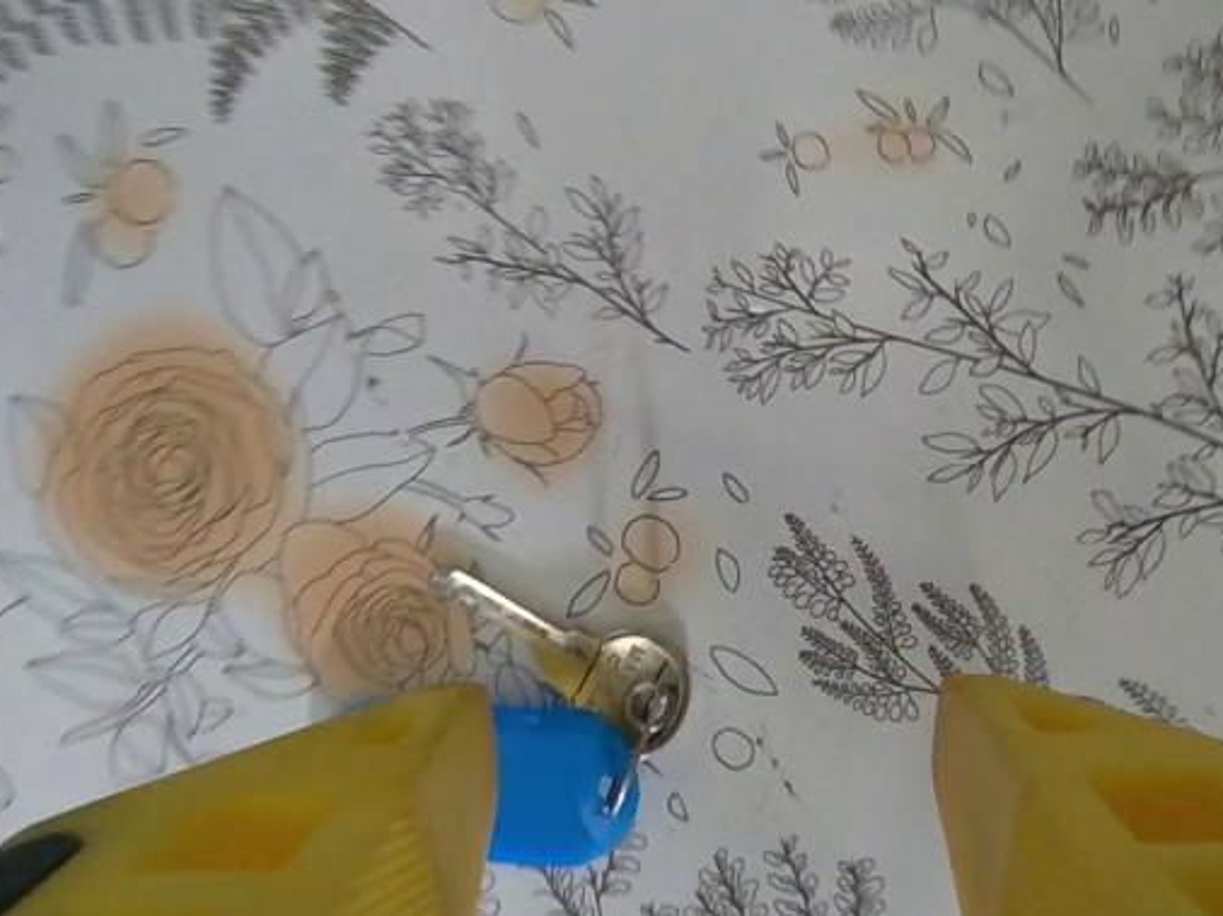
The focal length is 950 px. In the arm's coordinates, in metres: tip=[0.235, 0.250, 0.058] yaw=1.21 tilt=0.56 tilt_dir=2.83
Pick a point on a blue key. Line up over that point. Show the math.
Blue key: at (559, 767)
Spot straight below the gripper: (724, 645)
Gap right in the image ~ -0.023 m
Gap up in the image ~ -0.015 m
Image right, in the arm's axes = (cos(yaw), sin(yaw)) = (cos(1.21), sin(1.21)) = (0.353, 0.936)
Image up, in the arm's axes = (-sin(yaw), cos(yaw)) = (-0.936, 0.353)
Move = gap right * image right + gap up * image up = -0.023 * (0.353, 0.936) + (-0.015) * (-0.936, 0.353) = (0.006, -0.027) m
Target = tip + move = (0.235, 0.250) + (0.006, -0.027) = (0.241, 0.223) m
Distance to move = sqrt(0.006**2 + (-0.027)**2) = 0.028 m
Lined up to begin with (within 0.02 m)? 0.028 >= 0.02, so no
